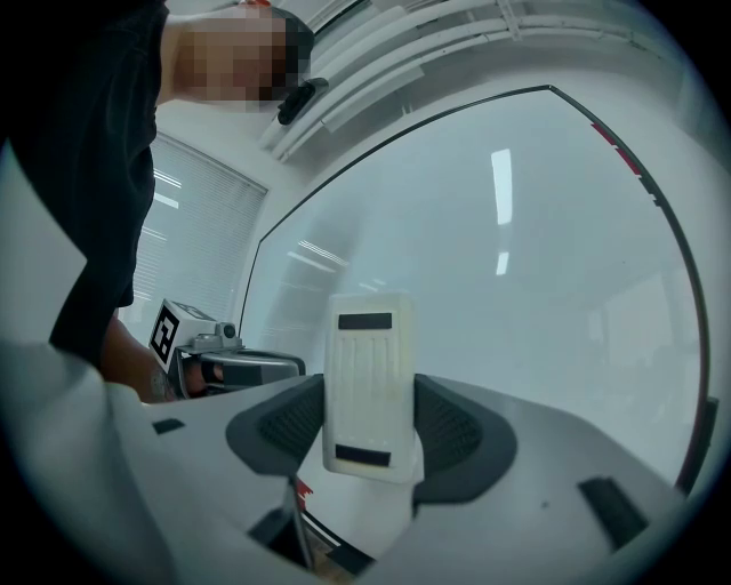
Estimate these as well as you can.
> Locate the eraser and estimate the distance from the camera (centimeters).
(366, 366), 9 centimeters
